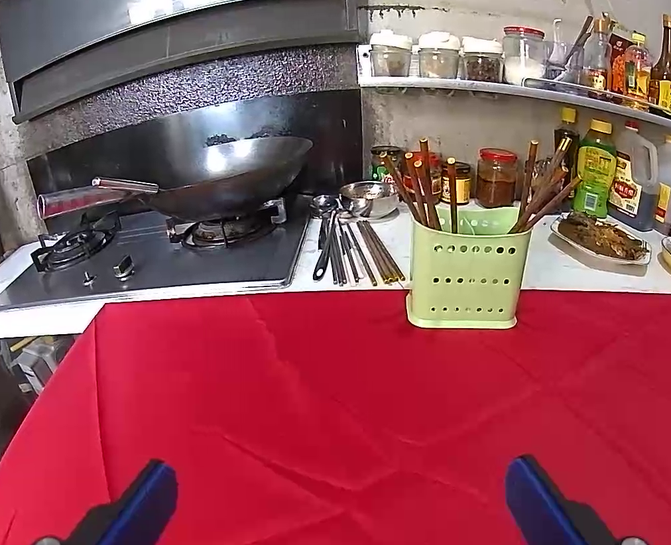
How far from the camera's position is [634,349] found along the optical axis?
1.403 feet

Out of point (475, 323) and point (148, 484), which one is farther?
point (475, 323)

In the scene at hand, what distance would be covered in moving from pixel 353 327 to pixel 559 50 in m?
0.731

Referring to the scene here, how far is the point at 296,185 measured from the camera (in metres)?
0.963

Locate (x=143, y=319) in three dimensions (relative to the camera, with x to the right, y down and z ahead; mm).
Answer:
(-283, 60, 553)

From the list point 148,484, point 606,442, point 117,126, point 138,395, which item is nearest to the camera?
point 148,484

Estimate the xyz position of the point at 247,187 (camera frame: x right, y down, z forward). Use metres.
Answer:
(-0.139, -0.140, 0.640)

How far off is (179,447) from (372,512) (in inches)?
7.77

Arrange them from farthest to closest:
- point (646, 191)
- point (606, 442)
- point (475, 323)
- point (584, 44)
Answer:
point (646, 191) > point (584, 44) > point (475, 323) > point (606, 442)

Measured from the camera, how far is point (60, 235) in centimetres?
103.7

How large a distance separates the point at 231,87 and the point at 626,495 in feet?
3.262

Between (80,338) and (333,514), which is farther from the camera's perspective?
(80,338)

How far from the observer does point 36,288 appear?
699mm

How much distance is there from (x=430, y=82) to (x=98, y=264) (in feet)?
2.444

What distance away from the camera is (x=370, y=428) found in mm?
360

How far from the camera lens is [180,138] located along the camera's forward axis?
35.85 inches

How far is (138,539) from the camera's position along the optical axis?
7.5 cm

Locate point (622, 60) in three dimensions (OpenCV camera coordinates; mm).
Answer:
(633, -526, 667)

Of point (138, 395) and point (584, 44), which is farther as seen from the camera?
point (584, 44)

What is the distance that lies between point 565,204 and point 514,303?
562mm

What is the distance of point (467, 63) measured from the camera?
2.363 ft

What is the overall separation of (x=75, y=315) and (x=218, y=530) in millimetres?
518

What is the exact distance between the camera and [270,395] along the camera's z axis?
0.408 m
